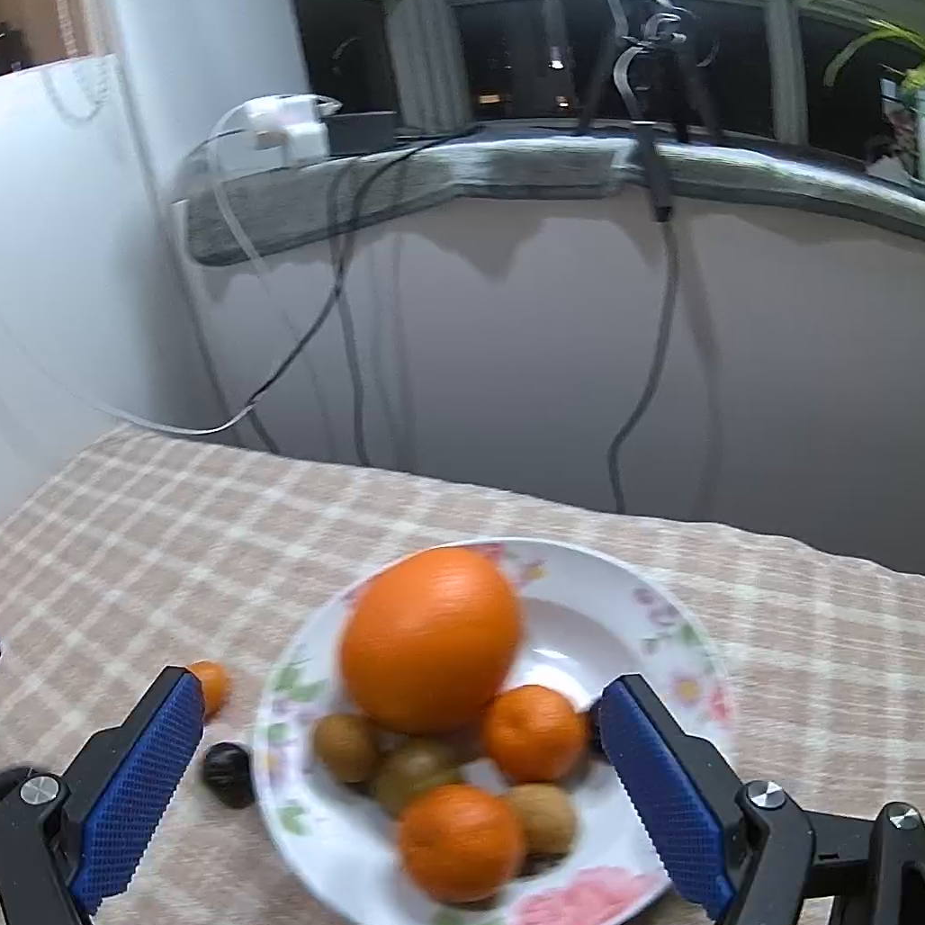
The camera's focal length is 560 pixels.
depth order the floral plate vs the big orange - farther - the big orange
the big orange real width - 60 millimeters
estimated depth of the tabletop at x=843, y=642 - 206 millimeters
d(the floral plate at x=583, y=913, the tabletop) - 191 millimeters
